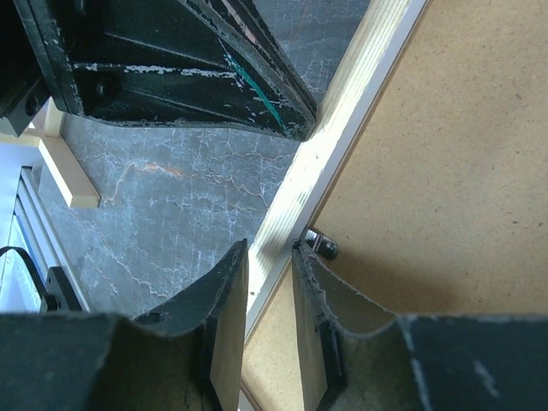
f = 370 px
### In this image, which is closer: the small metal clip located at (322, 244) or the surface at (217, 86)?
The surface at (217, 86) is nearer.

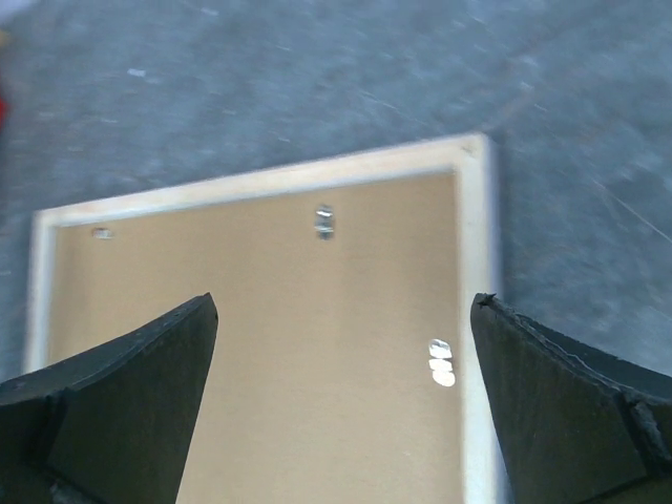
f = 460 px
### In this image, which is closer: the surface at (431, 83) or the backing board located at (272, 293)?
The surface at (431, 83) is nearer.

